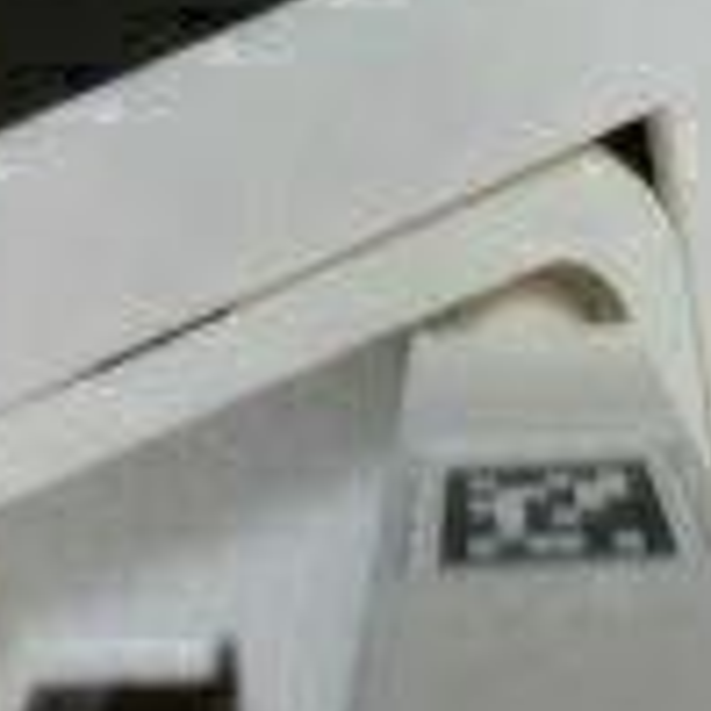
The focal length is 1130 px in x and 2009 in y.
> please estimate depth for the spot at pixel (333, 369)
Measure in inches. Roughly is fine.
7 inches
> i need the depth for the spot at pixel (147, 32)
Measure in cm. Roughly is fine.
18 centimetres
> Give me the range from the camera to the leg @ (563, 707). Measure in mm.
68 millimetres
